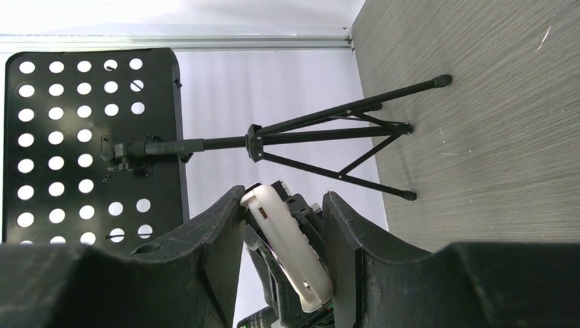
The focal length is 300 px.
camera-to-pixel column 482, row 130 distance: 39.9 centimetres
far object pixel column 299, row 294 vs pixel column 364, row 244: Pixel column 299, row 294
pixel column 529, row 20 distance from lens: 32.5 centimetres
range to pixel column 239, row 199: 12.9 centimetres
